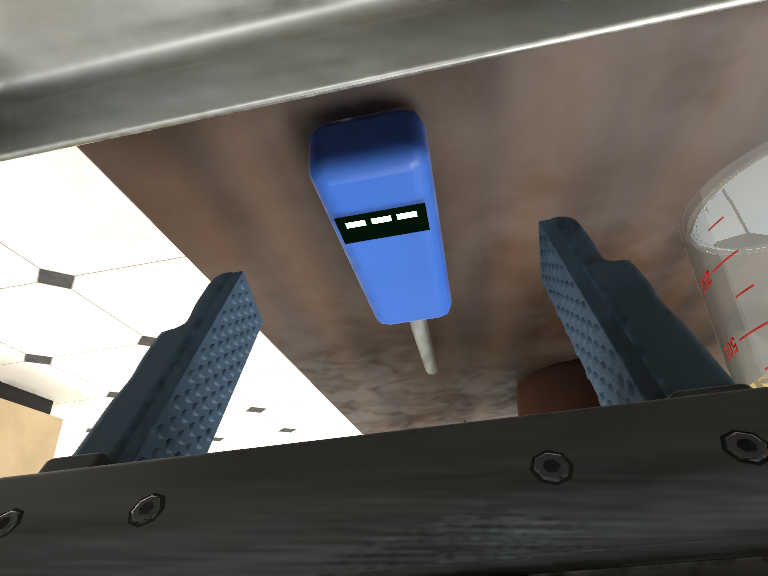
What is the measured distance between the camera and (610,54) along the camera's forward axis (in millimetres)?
154

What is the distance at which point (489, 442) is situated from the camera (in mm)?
62

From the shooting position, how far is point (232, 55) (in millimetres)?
134

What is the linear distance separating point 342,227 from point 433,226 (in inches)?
1.34

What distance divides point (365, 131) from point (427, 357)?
0.186 metres

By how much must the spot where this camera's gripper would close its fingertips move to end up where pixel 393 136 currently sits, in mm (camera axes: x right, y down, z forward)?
(1, -43, 2)

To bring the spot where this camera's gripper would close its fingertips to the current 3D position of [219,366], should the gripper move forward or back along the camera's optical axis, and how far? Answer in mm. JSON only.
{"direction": "back", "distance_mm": 25}

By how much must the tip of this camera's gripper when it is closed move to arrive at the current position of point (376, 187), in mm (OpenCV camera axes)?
(-5, -28, 8)

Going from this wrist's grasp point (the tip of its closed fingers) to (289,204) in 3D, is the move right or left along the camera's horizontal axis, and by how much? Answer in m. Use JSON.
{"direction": "left", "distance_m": 0.041}

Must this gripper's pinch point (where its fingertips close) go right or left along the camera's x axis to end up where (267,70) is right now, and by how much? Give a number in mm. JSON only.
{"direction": "left", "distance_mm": 32}

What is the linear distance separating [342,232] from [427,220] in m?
0.031

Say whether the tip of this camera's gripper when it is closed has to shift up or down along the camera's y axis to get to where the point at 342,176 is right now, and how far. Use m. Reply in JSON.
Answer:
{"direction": "up", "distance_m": 0.031}

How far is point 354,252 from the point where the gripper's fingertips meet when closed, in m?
0.044

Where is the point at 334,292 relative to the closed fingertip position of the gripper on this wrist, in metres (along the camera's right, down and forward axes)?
(-0.029, 0.007, 0.118)

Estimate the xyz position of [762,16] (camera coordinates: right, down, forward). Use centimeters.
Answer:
(11.2, -8.0, 14.6)

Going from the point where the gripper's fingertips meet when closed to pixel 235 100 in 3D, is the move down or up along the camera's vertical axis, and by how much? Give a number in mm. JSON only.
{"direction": "up", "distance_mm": 43}

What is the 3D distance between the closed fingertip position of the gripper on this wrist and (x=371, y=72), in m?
0.058

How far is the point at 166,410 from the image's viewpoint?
0.338 ft

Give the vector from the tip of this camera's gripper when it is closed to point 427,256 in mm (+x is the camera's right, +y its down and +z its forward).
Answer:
(15, -8, 46)

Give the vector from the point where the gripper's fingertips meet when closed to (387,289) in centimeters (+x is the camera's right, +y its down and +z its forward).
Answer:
(-0.1, 0.5, 6.6)
